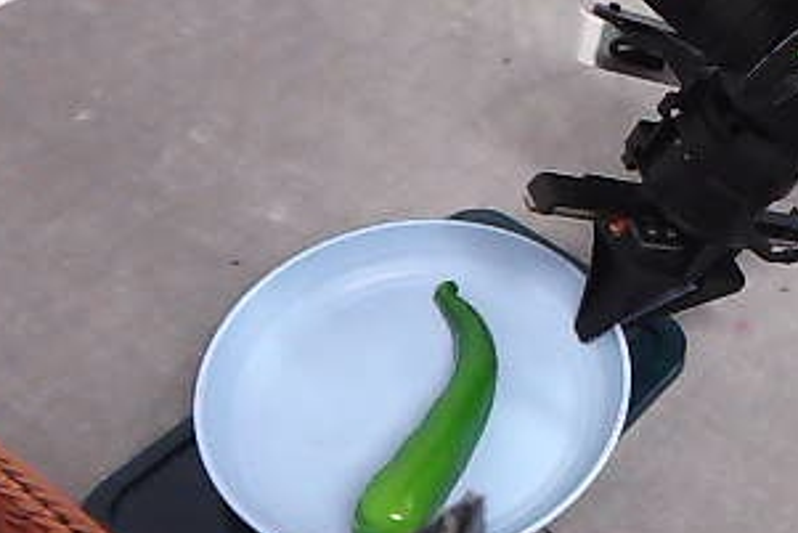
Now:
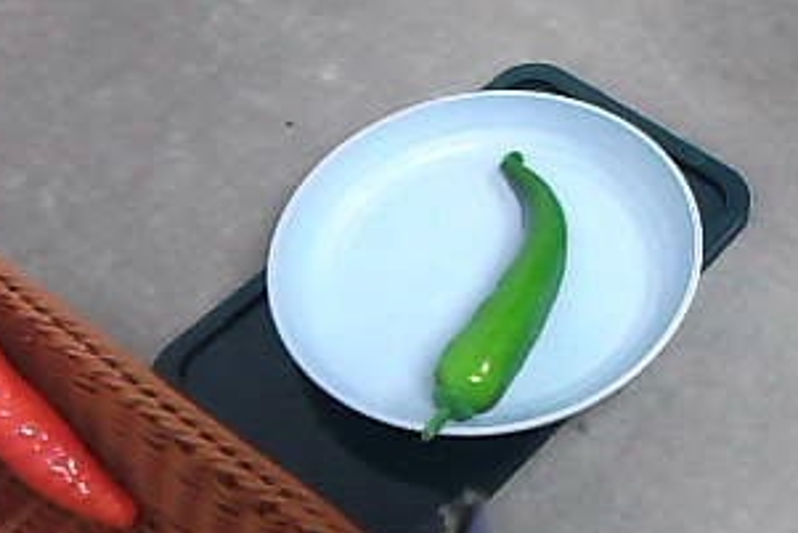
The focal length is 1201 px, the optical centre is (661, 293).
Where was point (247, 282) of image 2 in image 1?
[183, 420]
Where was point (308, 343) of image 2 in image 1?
[234, 476]
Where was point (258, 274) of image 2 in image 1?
[191, 408]
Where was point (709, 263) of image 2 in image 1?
[643, 405]
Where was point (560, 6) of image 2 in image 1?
[507, 155]
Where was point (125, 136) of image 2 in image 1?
[70, 271]
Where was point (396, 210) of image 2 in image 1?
[338, 350]
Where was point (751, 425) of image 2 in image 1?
out of view
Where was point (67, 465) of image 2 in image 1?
out of view
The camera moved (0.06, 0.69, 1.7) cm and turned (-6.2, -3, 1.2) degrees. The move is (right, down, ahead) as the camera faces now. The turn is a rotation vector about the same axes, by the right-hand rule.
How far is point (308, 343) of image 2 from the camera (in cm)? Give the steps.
Match in image 1: (234, 476)
Lens distortion: small
With the camera's turn undone = (234, 476) rotated by (6.2, 3, -1.2) degrees = (310, 351)
Parallax in y = 351 - 343 = 8 px, too small to triangulate
Depth ≈ 54.6 cm
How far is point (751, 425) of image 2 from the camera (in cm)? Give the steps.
Match in image 1: out of view, so can't triangulate
Depth ≈ 53.6 cm
